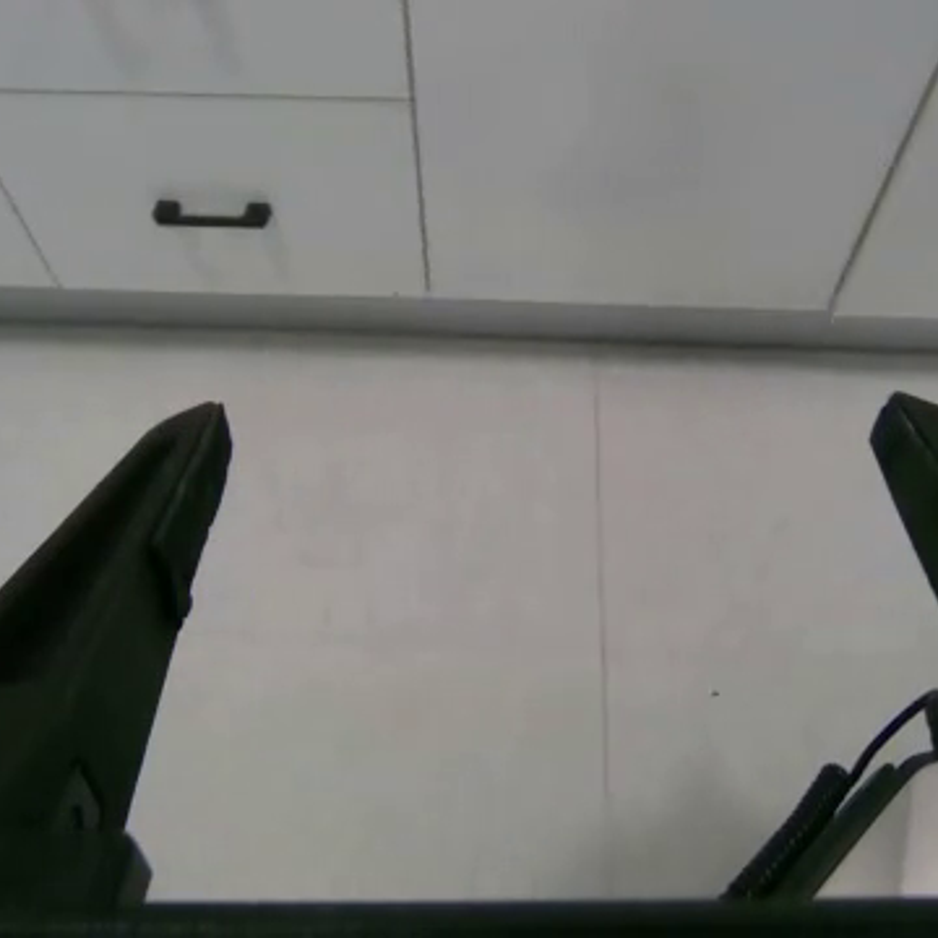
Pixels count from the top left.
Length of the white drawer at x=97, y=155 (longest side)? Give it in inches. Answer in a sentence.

It measures roughly 13.3 inches.

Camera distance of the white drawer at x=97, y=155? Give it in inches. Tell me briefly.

About 26.4 inches.

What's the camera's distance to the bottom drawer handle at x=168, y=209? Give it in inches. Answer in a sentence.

The bottom drawer handle at x=168, y=209 sits about 27.5 inches away.

